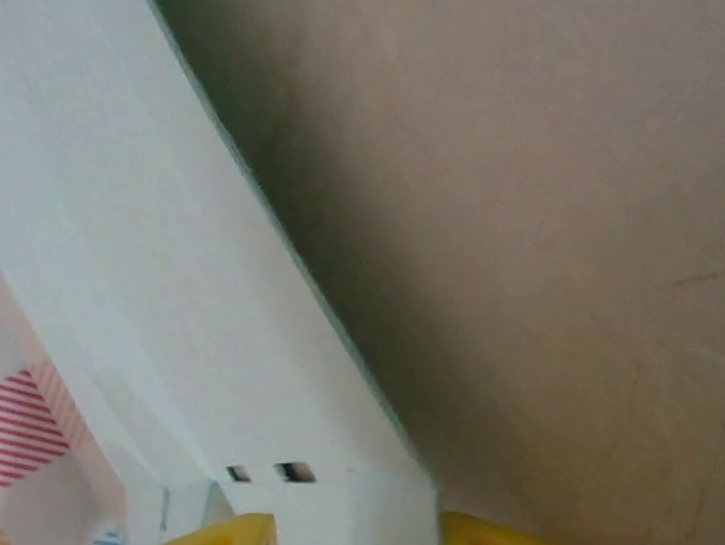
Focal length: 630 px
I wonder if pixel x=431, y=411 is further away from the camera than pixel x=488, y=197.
Yes
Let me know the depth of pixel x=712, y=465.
63mm
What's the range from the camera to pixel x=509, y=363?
79mm
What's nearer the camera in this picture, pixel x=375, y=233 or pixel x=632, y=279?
Pixel x=632, y=279
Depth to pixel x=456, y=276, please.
80mm
